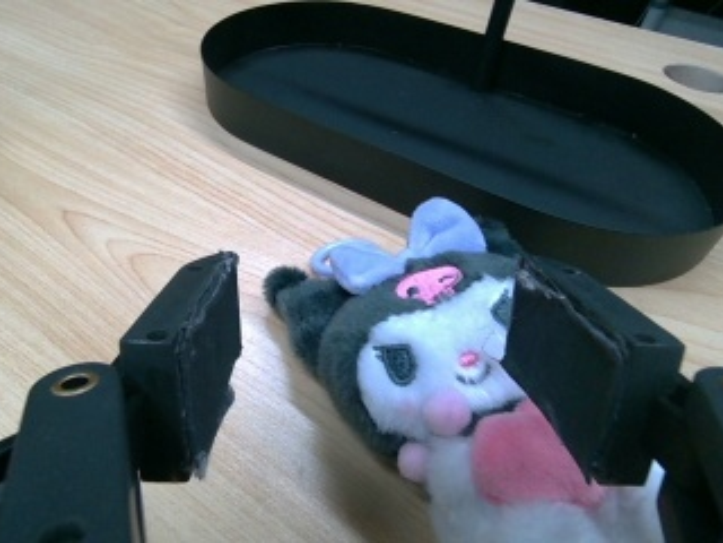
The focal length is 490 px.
Q: Find how much deeper the point at <16, 250> is than the toy seen at <421, 363> in this image. Use cm.
A: 7.0 cm.
Q: how far between the point at <80, 340> and the toy seen at <421, 363>
Use cm.
A: 12.1 cm.
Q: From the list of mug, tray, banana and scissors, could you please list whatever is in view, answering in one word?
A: Tray
Q: What's the distance to the point at <631, 173> from the camera position, in cm?
A: 27.0 cm.
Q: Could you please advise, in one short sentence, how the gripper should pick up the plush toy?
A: Grip its soft body gently and avoid pulling on the bow.
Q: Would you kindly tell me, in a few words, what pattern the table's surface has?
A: Light wood grain
Q: the depth at the point at <498, 333>, in cm?
A: 12.4 cm.
